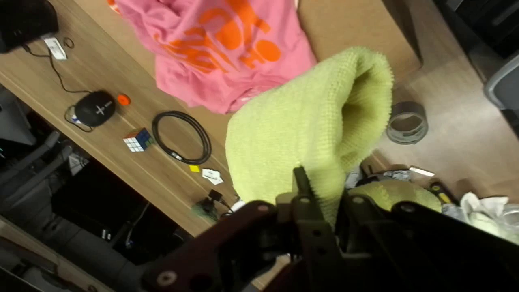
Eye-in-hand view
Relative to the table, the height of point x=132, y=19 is fourteen inches.
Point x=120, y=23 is eleven inches above the table.
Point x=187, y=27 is fourteen inches above the table.
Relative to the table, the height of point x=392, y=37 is eleven inches.
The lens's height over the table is twenty-six inches.
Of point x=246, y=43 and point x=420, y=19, point x=246, y=43 is higher.
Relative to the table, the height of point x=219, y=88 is eleven inches.
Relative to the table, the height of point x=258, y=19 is twelve inches.
